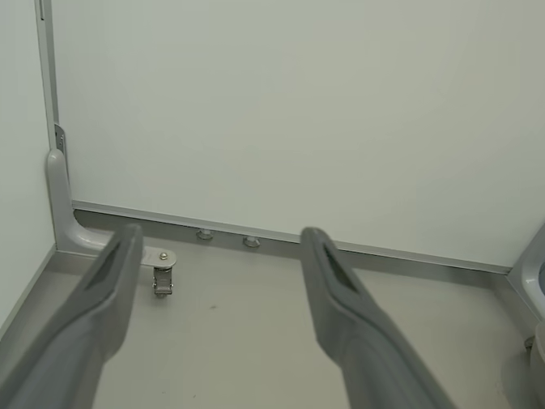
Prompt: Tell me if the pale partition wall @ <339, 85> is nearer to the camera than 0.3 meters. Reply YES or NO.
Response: NO

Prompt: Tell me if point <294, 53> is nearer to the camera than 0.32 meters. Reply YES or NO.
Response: NO

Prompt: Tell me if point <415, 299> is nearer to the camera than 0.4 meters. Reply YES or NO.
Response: NO

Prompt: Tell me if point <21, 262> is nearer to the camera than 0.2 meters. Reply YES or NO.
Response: NO

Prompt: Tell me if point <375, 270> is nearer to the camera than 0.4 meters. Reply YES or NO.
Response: NO

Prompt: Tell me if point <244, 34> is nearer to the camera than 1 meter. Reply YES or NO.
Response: YES

